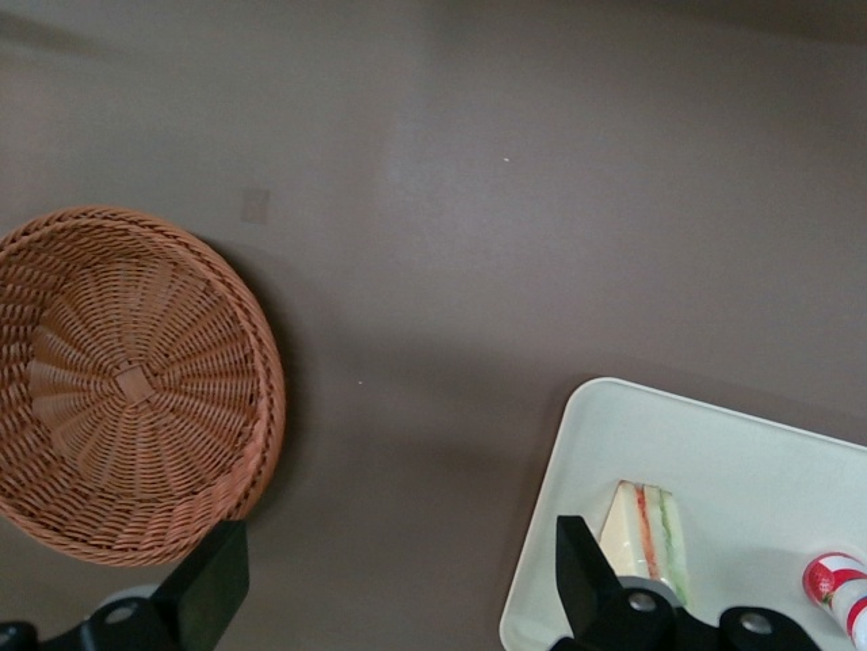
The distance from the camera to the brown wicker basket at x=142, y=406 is 461 millimetres.
